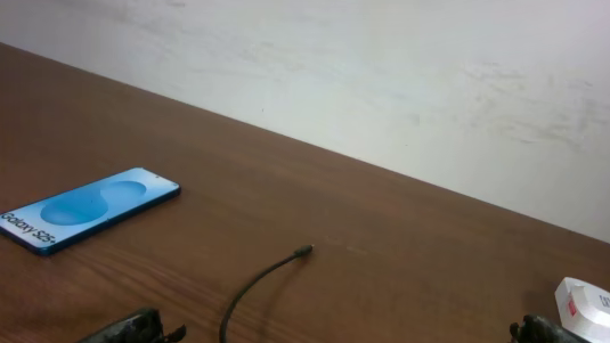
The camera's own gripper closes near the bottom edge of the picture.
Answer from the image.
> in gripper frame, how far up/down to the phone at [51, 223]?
9.7 centimeters down
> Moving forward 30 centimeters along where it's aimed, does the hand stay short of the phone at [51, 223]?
no
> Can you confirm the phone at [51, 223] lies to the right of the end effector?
no
